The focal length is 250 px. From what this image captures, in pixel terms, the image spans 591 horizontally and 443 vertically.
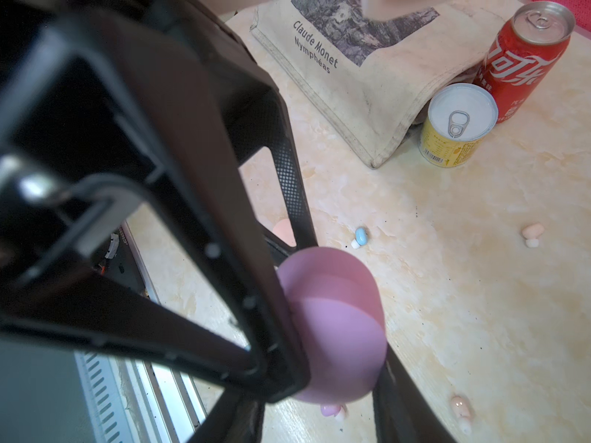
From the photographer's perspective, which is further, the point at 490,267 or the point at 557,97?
the point at 557,97

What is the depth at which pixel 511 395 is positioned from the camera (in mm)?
241

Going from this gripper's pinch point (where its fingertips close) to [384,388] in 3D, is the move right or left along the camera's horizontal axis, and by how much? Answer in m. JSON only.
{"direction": "right", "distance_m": 0.020}

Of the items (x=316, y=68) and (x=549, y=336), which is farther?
(x=316, y=68)

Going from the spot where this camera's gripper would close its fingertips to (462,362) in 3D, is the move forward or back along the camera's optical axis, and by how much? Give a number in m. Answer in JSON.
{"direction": "forward", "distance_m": 0.163}

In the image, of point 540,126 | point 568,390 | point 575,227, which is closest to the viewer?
point 568,390

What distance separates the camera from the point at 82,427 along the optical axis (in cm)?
34.9

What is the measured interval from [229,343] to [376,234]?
0.907 feet

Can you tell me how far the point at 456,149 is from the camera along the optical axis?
0.280 meters

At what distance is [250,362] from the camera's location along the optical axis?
0.072 m

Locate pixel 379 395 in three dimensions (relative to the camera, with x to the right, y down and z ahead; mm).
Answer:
(29, 55, 83)

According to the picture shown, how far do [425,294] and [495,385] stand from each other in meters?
0.104

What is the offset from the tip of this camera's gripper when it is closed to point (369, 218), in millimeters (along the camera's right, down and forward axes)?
(93, -52, 230)

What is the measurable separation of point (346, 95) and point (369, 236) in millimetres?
191

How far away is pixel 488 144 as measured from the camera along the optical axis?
1.028 ft

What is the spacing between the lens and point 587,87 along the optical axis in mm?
300

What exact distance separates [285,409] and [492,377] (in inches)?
8.95

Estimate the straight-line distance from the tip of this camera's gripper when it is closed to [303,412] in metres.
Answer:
0.245

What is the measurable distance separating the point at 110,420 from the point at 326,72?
0.517 m

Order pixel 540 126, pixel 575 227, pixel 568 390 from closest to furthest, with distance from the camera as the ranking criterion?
1. pixel 568 390
2. pixel 575 227
3. pixel 540 126

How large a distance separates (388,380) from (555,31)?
1.139 ft

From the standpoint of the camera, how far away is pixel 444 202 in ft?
1.010

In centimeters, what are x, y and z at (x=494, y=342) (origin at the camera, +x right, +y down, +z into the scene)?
(21.9, 12.4, 25.6)

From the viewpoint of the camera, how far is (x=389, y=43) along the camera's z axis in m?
0.306

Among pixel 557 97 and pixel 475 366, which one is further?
pixel 557 97

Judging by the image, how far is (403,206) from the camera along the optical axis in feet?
1.049

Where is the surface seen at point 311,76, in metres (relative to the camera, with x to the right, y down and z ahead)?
(0.027, -0.216, 0.387)
